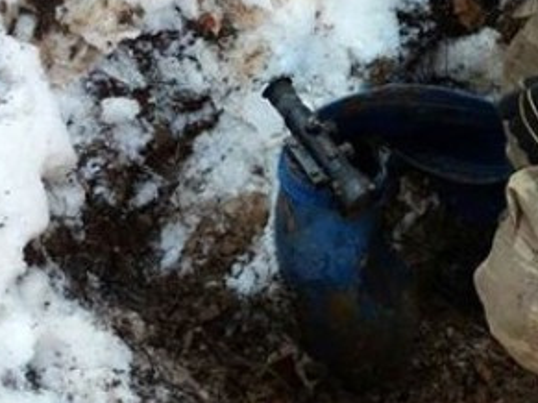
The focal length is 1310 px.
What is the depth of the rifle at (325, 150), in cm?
266.8
